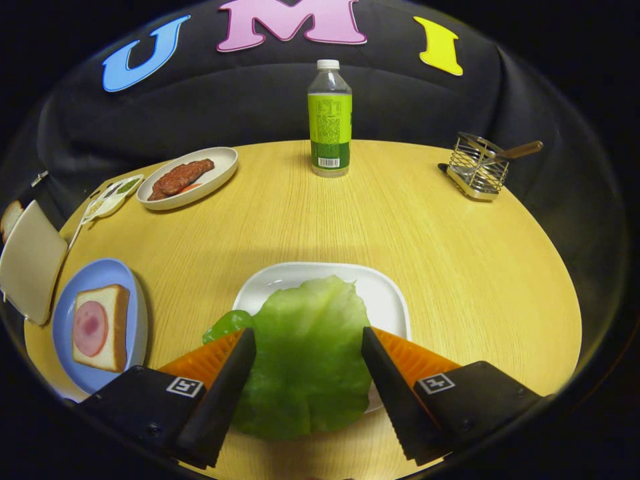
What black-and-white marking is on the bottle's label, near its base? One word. Barcode
Estimate how far from the lens the white tray at <385, 293> is. Reply in plain English. From where the picture was taken, the white tray at <385, 293> is about 168 millimeters away.
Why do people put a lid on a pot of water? A lid traps heat so the water boils faster.
Give me the direct distance from the white tray at <385, 293> to the surface at <202, 135>. Reply in plain English. A straight line from the white tray at <385, 293> to the surface at <202, 135> would be 601 millimeters long.
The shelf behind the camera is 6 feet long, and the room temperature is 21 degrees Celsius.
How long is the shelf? 6 feet
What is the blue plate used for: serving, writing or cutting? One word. Serving
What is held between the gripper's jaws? A green lettuce leaf
